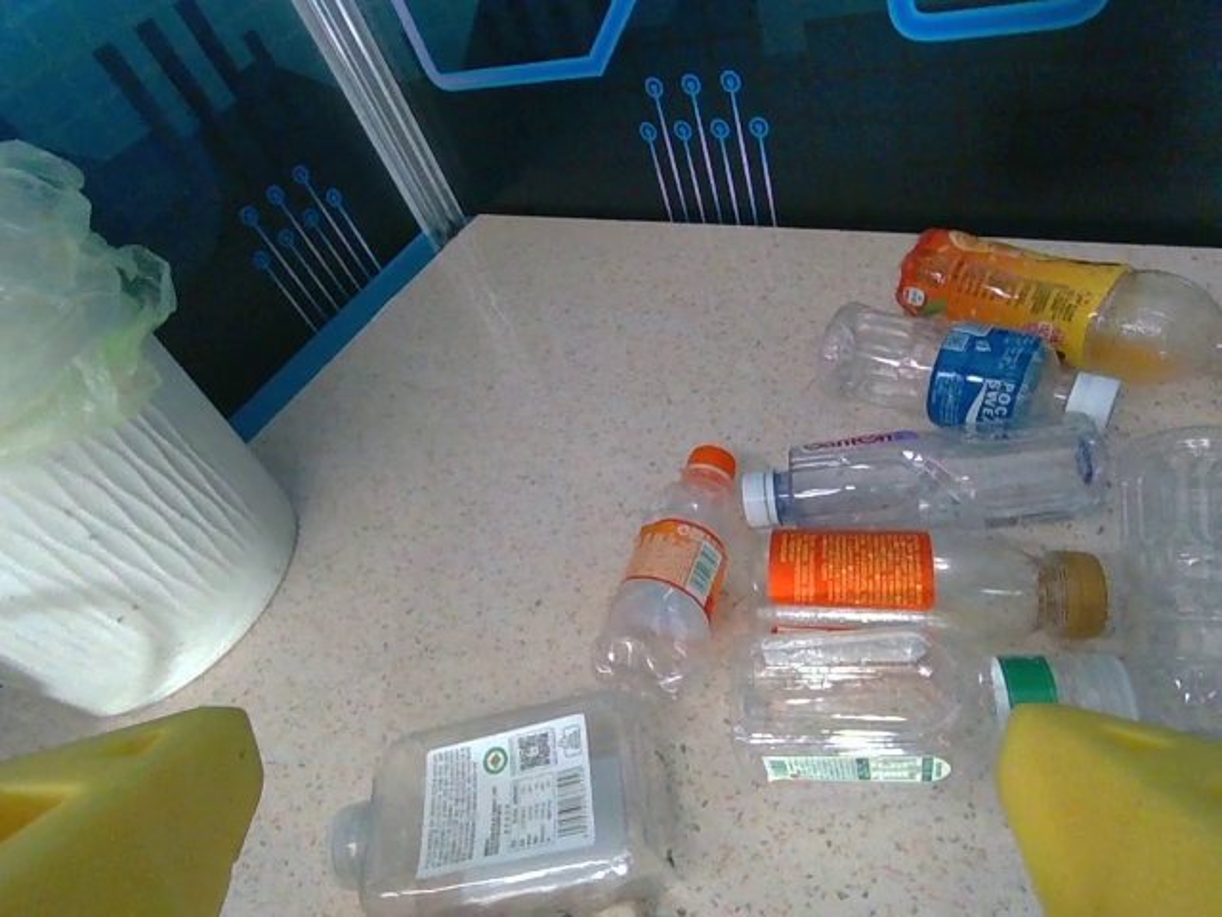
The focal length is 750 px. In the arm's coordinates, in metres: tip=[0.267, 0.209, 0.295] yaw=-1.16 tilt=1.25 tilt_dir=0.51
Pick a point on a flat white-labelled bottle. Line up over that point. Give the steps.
Flat white-labelled bottle: pixel (506, 803)
Going straight down, the gripper lands: below the image
Error right in the image ~ -0.128 m
Error up in the image ~ 0.090 m
Image right, in the arm's axes = (cos(yaw), sin(yaw)) = (cos(-1.16), sin(-1.16)) = (0.399, -0.917)
Image up, in the arm's axes = (-sin(yaw), cos(yaw)) = (0.917, 0.399)
Move = error right * image right + error up * image up = -0.128 * (0.399, -0.917) + 0.090 * (0.917, 0.399) = (0.031, 0.153) m
Target = tip + move = (0.267, 0.209) + (0.031, 0.153) = (0.298, 0.362) m
Distance to move = sqrt(0.031**2 + 0.153**2) = 0.156 m
Lined up before moving (within 0.02 m)? 0.156 >= 0.02, so no
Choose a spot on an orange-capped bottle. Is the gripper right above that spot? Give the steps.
Orange-capped bottle: pixel (669, 583)
Going straight down, the gripper lands: below the image
Error right in the image ~ -0.043 m
Error up in the image ~ 0.186 m
Image right, in the arm's axes = (cos(yaw), sin(yaw)) = (cos(-1.16), sin(-1.16)) = (0.399, -0.917)
Image up, in the arm's axes = (-sin(yaw), cos(yaw)) = (0.917, 0.399)
Move = error right * image right + error up * image up = -0.043 * (0.399, -0.917) + 0.186 * (0.917, 0.399) = (0.153, 0.114) m
Target = tip + move = (0.267, 0.209) + (0.153, 0.114) = (0.420, 0.323) m
Distance to move = sqrt(0.153**2 + 0.114**2) = 0.191 m
Lined up (within 0.02 m)? 0.191 >= 0.02, so no
